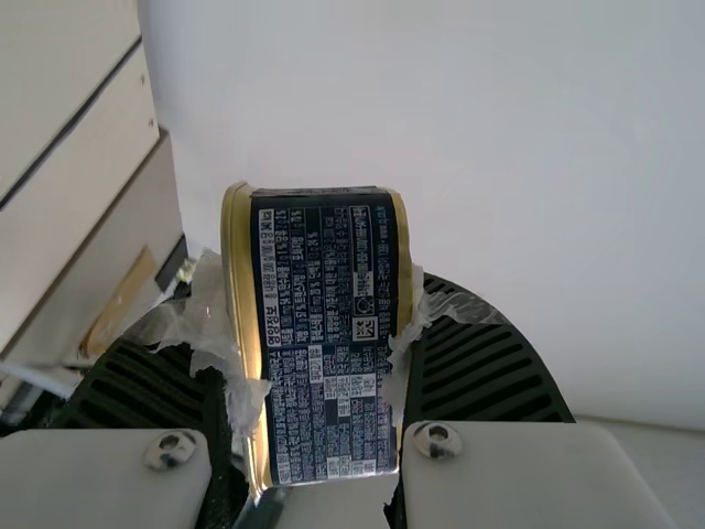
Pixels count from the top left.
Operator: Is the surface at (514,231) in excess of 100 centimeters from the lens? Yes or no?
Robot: no
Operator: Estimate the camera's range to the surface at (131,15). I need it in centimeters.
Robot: 57.8
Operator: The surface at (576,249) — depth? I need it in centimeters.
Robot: 66.9
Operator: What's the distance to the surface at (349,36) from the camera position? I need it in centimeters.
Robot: 52.7
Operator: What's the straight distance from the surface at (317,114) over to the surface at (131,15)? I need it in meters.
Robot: 0.281
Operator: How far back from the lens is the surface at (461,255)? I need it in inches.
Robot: 29.1
